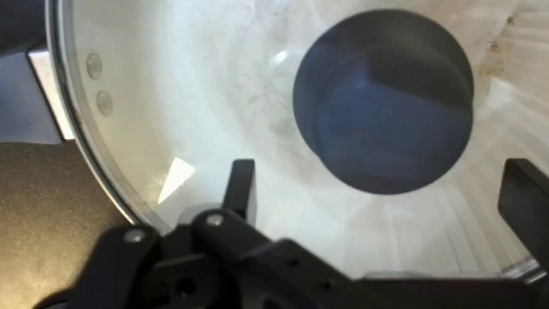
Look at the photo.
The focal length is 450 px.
the knob at (385, 98) observed depth:
14.0 centimeters.
